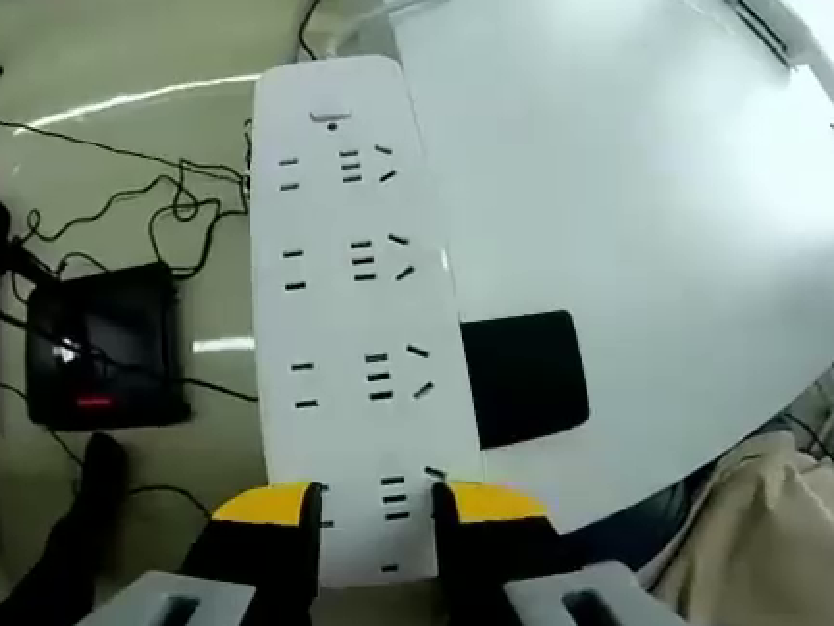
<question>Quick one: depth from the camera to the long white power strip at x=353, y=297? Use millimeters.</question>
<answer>143 mm from the camera.</answer>
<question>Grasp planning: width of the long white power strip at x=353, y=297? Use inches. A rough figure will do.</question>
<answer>It's about 3 in across.</answer>
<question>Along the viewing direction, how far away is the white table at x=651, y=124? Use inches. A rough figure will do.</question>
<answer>Looks like 9 in.</answer>
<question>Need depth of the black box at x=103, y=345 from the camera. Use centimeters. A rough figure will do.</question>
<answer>Its depth is about 77 cm.</answer>
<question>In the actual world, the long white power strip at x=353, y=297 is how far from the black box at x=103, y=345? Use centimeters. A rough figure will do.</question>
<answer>About 87 cm apart.</answer>
